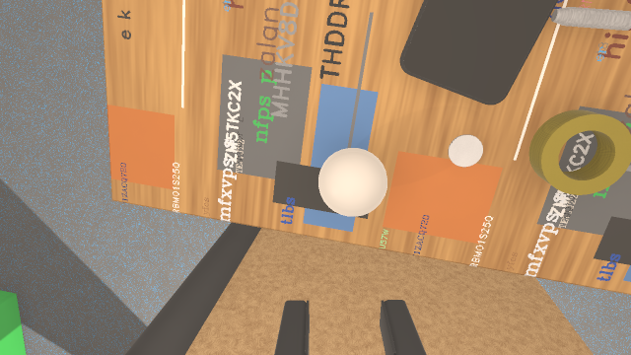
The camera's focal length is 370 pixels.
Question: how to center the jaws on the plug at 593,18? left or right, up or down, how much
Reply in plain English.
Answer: I'd say 149 mm right and 101 mm up.

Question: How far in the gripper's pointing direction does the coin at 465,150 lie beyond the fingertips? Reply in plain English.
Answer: Roughly 135 mm.

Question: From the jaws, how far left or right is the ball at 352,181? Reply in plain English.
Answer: Roughly 12 mm right.

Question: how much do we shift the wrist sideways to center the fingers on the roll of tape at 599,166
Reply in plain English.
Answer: I'd say 171 mm right.

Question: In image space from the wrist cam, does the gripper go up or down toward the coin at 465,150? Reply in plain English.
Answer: Shift up, then it points at the coin at 465,150.

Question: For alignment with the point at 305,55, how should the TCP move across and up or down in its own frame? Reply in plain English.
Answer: Jog 18 mm left and 78 mm up.

